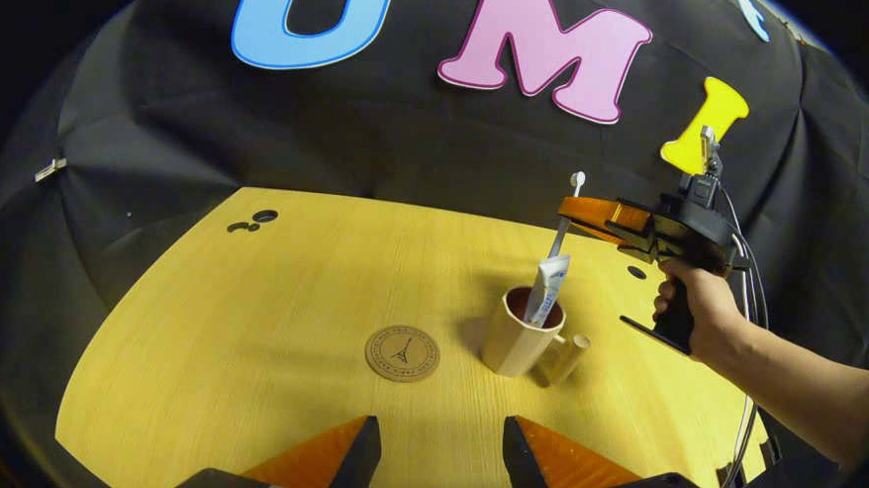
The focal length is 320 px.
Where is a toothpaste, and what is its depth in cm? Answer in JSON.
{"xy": [547, 289], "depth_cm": 28.7}
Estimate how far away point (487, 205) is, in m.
0.634
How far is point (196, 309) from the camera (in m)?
0.317
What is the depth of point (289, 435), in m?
0.239
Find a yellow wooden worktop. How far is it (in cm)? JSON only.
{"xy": [261, 335], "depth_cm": 32.1}
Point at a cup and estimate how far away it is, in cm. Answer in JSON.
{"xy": [521, 335], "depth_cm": 30.7}
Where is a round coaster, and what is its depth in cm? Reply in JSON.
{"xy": [403, 352], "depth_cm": 35.0}
